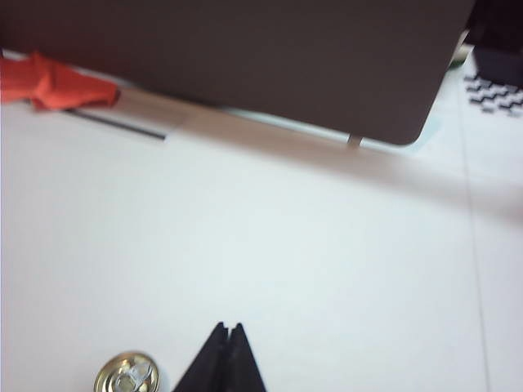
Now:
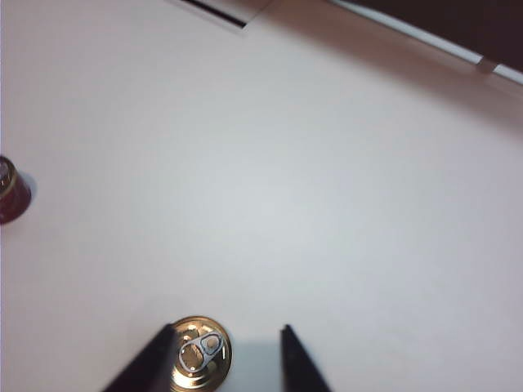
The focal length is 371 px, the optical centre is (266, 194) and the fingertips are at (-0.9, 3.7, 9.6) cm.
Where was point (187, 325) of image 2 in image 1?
[122, 361]
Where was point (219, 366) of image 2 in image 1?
[149, 388]
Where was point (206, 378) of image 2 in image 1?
out of view
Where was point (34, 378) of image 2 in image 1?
out of view
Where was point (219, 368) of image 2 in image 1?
[149, 390]
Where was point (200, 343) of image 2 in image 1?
[132, 372]
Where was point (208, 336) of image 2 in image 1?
[139, 366]
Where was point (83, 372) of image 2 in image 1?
out of view
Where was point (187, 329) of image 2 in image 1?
[122, 364]
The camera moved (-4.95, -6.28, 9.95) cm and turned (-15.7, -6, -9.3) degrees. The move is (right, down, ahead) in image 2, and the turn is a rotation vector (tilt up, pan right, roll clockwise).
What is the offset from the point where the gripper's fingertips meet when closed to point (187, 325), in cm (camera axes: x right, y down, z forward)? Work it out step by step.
Match in image 1: (122, 361)
Lens distortion: small
Without the rotation = (122, 361) rotated by (15.7, 6, 9.3) degrees = (159, 227)
Disparity in y = 227 − 325 = -98 px
Pixels from centre = 227 − 194 = 33 px
Depth = (focal length × move down − pixels from centre × move ahead) / disparity = (371 × (-6.28) − 33 × 9.95) / (-98) = (-2329.88 − 328.35) / (-98) = -2658.23 / (-98) = 27.1 cm
Right of the camera = (x − centre x) × depth / focal length = (187 − 266) × 27.1 / 371 = -5.8 cm
Down from the camera = (y − centre y) × depth / focal length = (325 − 194) × 27.1 / 371 = 9.6 cm
From the fingertips = (right, down, depth) − fingertips = (-5.8, 9.6, 27.1) − (-0.9, 3.7, 9.6) = (-4.9, 5.9, 17.5) cm
Is that point where the fingertips would close? no
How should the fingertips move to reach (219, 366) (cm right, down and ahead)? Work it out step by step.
Match in image 1: (149, 388)
Lens distortion: small
Without the rotation = (149, 388) rotated by (15.7, 6, 9.3) degrees = (180, 254)
Disparity in y = 254 − 366 = -112 px
Pixels from centre = 254 − 194 = 60 px
Depth = (focal length × move down − pixels from centre × move ahead) / disparity = (371 × (-6.28) − 60 × 9.95) / (-112) = (-2329.88 − 597) / (-112) = -2926.88 / (-112) = 26.1 cm
Right of the camera = (x − centre x) × depth / focal length = (219 − 266) × 26.1 / 371 = -3.3 cm
Down from the camera = (y − centre y) × depth / focal length = (366 − 194) × 26.1 / 371 = 12.1 cm
From the fingertips = (right, down, depth) − fingertips = (-3.3, 12.1, 26.1) − (-0.9, 3.7, 9.6) = (-2.4, 8.4, 16.5) cm
Is that point where the fingertips would close? no
